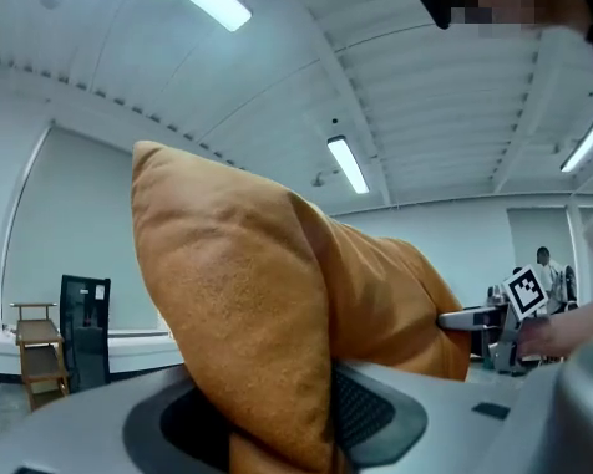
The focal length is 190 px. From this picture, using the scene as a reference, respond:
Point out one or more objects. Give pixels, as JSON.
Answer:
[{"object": "pillow", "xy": [272, 357]}]

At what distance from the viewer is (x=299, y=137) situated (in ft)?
7.49

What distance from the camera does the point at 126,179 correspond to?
170.6 cm

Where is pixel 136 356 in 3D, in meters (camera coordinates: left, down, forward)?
(1.663, 1.209, 1.289)

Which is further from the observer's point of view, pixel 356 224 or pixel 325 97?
pixel 356 224

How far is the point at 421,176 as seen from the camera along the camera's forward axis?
2775 millimetres

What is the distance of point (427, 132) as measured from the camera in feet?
6.48

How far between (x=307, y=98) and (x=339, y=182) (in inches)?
65.43

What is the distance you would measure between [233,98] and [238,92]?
9.6 cm

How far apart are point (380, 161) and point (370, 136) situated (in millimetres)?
734

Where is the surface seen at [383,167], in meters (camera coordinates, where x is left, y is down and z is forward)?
(-1.302, -1.067, 2.722)

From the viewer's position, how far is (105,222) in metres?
1.46

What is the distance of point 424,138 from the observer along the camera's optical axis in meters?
2.08

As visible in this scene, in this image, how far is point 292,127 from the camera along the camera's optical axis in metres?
2.12

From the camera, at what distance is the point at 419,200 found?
3174 millimetres

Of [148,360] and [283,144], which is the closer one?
[148,360]

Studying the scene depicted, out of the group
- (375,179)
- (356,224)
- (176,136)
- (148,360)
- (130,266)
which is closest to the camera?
(148,360)

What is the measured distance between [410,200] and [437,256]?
109.6cm
